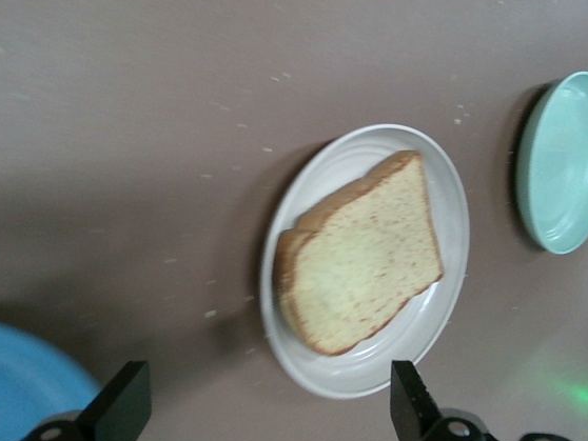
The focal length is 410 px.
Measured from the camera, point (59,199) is 20.0 centimeters away.
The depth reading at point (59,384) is 20.0 centimeters.
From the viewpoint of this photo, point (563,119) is 44.1 centimeters away.
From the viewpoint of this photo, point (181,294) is 24.3 centimeters away.
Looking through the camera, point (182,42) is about 22.1 centimeters away.
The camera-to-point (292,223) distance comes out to 26.8 centimeters.
